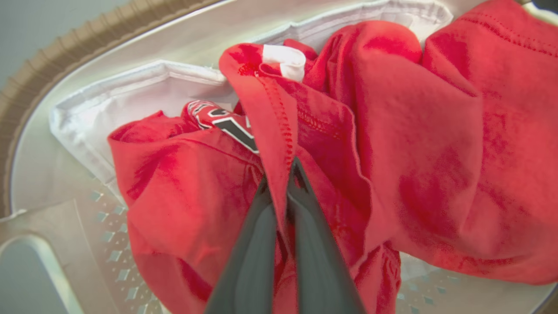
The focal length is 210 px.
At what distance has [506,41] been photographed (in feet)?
0.352

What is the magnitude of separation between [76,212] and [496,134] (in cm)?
22.4

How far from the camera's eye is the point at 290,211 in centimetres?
7.8

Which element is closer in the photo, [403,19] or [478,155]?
[478,155]

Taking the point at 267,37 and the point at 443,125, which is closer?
the point at 443,125

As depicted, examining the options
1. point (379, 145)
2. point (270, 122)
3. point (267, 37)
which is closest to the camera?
point (270, 122)

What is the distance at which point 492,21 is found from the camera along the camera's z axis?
110mm

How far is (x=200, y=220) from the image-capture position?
0.097 m

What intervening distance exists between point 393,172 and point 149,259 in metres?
0.131

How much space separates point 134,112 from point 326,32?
0.132 metres

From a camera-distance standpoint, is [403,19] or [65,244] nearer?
[65,244]

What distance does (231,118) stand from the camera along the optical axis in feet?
0.343

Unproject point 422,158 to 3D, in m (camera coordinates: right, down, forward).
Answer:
(0.070, 0.004, 0.102)

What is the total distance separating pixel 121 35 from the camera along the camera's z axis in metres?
0.093

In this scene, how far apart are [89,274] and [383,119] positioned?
0.569ft

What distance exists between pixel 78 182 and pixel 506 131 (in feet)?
0.740

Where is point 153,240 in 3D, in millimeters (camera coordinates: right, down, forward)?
(-60, 43, 98)

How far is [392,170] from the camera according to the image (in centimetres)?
10.8

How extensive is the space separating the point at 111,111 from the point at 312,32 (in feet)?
0.423

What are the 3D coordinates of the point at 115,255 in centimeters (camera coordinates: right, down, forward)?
(-10.1, 6.6, 12.5)

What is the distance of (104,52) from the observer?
9.4 centimetres

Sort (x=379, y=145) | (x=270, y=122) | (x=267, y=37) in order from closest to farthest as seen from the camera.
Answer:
(x=270, y=122)
(x=379, y=145)
(x=267, y=37)

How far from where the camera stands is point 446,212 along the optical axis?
4.01 inches
